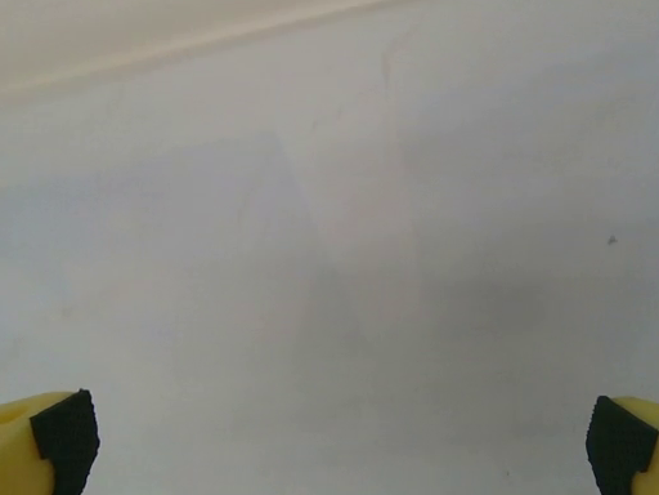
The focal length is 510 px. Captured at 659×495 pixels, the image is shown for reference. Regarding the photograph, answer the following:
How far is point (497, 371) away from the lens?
0.706 ft

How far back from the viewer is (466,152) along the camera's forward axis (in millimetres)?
288

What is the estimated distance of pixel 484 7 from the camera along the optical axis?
362 mm

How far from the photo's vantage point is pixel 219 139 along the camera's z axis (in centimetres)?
34.7

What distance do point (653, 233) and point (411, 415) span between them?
0.465 ft

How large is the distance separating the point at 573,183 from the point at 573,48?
0.11 m

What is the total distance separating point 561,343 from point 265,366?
13.4cm

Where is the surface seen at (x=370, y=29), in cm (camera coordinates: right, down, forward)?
(3.1, -16.6, 38.1)

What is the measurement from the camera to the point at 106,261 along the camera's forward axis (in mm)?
307

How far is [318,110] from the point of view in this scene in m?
0.34

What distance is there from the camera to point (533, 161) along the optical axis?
27.3 centimetres

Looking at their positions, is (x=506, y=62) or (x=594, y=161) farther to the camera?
(x=506, y=62)

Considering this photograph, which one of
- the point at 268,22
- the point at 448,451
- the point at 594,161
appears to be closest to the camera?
the point at 448,451

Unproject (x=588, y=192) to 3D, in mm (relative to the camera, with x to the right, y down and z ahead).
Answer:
(132, -28, 254)

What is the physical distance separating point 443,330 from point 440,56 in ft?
0.67

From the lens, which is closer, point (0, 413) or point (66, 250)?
point (0, 413)

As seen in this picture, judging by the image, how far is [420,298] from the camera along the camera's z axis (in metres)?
0.24

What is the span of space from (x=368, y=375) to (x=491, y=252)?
0.09 meters

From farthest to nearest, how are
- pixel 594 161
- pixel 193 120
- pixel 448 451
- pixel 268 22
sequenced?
pixel 268 22, pixel 193 120, pixel 594 161, pixel 448 451

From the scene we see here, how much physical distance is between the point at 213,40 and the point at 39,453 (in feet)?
1.35

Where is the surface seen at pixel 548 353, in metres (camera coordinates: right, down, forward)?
(0.094, 0.045, 0.214)

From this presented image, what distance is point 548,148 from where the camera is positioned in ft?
0.90

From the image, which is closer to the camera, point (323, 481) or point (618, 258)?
point (323, 481)
